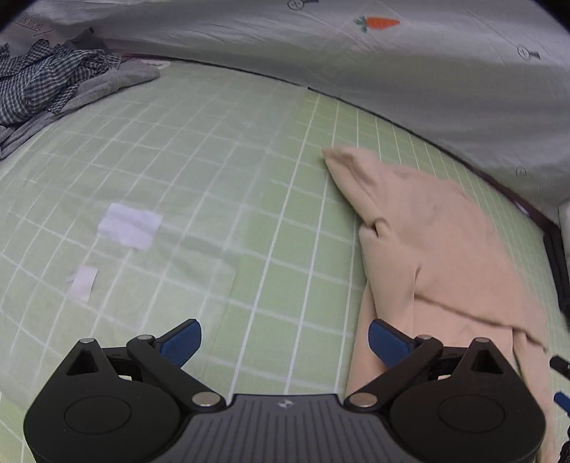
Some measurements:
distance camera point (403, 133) 43.5 cm
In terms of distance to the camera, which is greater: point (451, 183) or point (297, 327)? point (451, 183)
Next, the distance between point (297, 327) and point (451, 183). 37.7 cm
